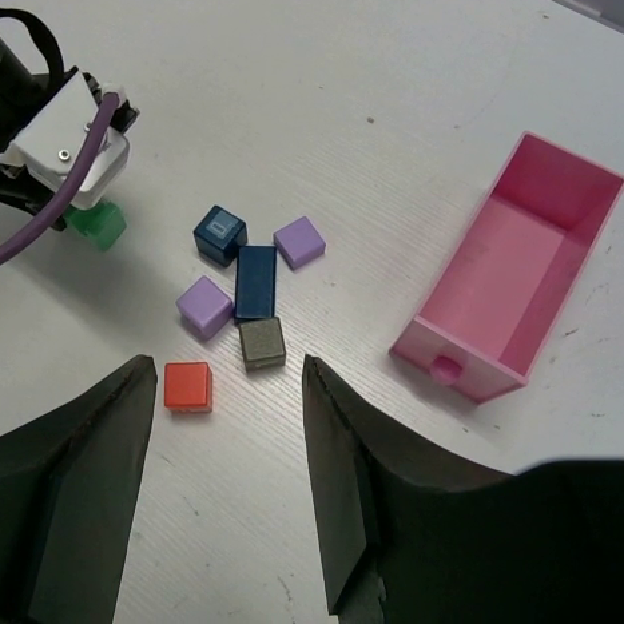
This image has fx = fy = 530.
(1) In 3D, how far are the fingertips from the grey-brown cube near <262, 345>? Measure in centimetres. Round it.
Solution: 21 cm.
(2) would 8 cm of forward travel leave the gripper short of the open pink box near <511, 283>
Solution: Yes.
(3) The gripper needs to line up with the red cube near <186, 385>; what side-to-side move does that take? Measure in centimetres. Round it.
Solution: Maybe 4 cm left.
(4) From the fingertips, how far forward (along the gripper axis) is the long dark blue block? Measure in centimetres. Round it.
Solution: It's 18 cm.
(5) What's the lateral misalignment of the long dark blue block relative to the jaws? Measure in centimetres. Round it.
Solution: I'd say 1 cm right.
(6) lateral delta fingertips to the blue cube near <219, 231>
Measure in centimetres. Round it.
Solution: Looks like 2 cm left.
